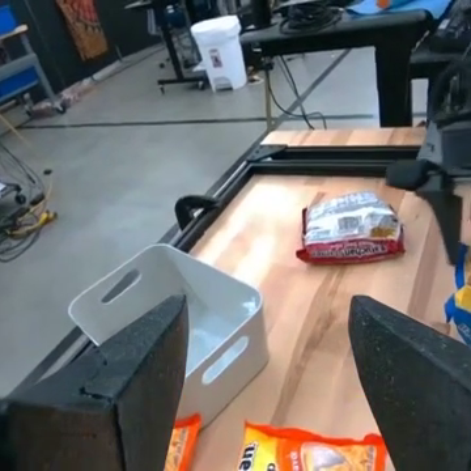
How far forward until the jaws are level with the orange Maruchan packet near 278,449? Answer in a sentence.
In the gripper's forward direction, the gap from the tips to the orange Maruchan packet near 278,449 measures 15.8 cm.
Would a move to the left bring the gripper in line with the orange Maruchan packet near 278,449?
nope
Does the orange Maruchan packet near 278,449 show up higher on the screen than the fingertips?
Nope.
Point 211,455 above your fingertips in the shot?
Nope.
